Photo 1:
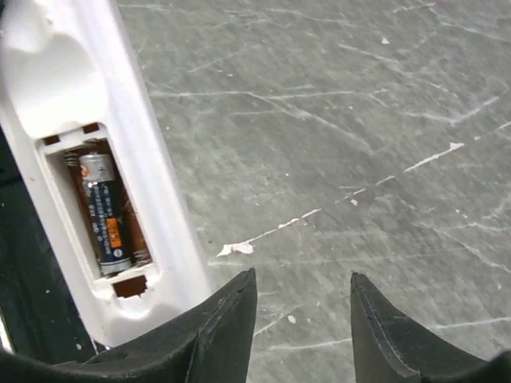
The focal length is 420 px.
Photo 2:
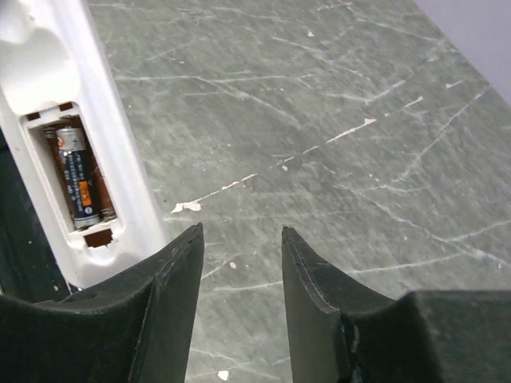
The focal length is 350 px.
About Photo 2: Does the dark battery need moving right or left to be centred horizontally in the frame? right
